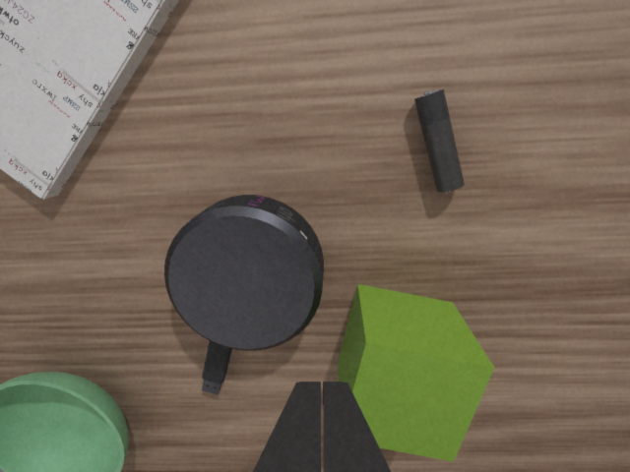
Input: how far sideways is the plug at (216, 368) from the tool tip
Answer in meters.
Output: left by 0.069 meters
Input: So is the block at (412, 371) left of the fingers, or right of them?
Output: right
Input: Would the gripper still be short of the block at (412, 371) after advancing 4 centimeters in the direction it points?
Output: yes
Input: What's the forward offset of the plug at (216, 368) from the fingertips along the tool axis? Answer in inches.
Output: approx. 4.2 inches
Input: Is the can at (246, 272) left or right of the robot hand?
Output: left
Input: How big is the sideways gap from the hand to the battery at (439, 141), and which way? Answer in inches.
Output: right by 2.3 inches
